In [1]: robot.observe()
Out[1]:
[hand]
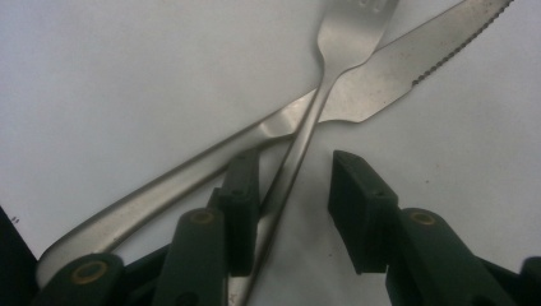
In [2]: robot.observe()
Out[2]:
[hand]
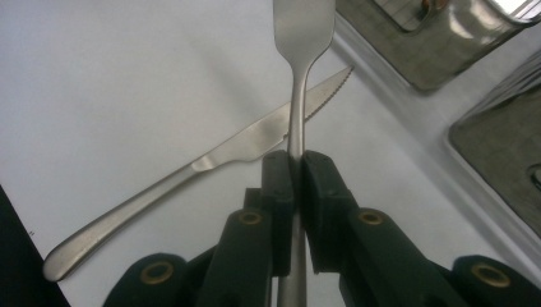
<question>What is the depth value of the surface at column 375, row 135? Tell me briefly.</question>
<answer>Somewhere near 18.2 centimetres.</answer>
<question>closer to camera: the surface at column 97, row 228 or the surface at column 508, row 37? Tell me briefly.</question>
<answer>The closer one is the surface at column 508, row 37.</answer>
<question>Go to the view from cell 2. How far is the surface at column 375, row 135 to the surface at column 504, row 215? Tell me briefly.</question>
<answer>Just about 9.2 centimetres.</answer>
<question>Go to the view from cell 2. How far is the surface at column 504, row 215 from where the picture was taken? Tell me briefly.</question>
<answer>The surface at column 504, row 215 sits about 17.1 centimetres away.</answer>
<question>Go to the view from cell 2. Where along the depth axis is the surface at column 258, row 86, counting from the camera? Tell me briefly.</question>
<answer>Close to 19.0 centimetres.</answer>
